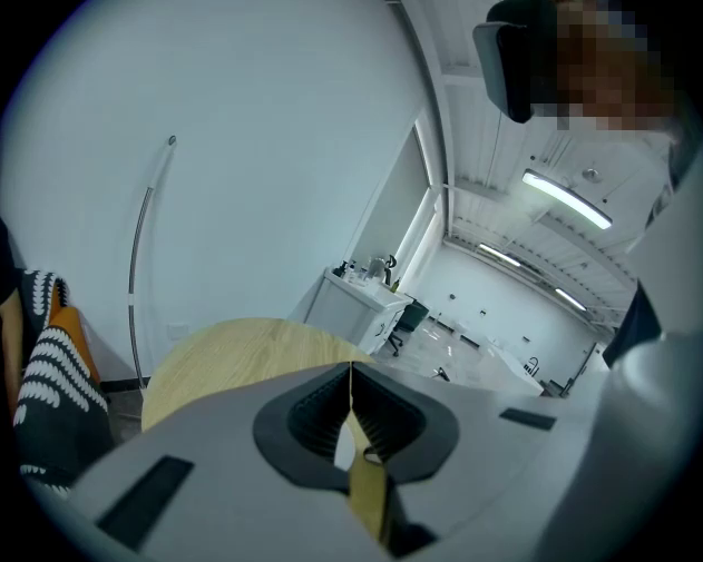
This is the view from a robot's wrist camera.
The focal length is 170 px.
estimated 3D distance, the surface at x=283, y=203 to the surface at x=407, y=357 ... 8.0 feet
dist the surface at x=489, y=341 to the surface at x=461, y=203 ... 12.7 feet
the surface at x=468, y=266 → the table at x=241, y=348 length ... 18.1 feet
white counter position in the image ... x=358, y=304
